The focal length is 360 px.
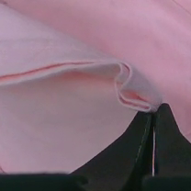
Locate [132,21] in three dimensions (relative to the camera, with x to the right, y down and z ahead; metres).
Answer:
(0.025, -0.050, 0.242)

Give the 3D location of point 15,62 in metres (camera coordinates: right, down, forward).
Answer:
(-0.047, -0.020, 0.231)

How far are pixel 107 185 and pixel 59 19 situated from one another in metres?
0.186

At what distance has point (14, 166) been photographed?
26.2 cm

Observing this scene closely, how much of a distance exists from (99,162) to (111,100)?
0.158 m

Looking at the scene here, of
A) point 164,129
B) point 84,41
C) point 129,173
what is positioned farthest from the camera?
point 84,41

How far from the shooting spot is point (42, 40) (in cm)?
22.8

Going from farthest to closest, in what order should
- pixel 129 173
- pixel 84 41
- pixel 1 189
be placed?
pixel 84 41 > pixel 129 173 > pixel 1 189

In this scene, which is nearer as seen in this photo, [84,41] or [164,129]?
[164,129]

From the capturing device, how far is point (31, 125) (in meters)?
0.256

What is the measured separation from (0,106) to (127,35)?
0.311ft

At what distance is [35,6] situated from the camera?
9.61 inches

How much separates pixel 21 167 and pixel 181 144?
0.597ft

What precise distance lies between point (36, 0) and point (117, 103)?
0.282 ft

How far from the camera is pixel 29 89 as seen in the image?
0.814ft

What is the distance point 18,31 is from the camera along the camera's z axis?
231 millimetres

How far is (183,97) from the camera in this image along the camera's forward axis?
0.786ft

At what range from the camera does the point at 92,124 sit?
25.4cm

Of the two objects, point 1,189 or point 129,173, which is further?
point 129,173

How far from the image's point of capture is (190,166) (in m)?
0.082

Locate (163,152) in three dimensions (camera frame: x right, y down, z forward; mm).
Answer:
(18, 15, 93)

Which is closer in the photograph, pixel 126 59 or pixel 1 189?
pixel 1 189
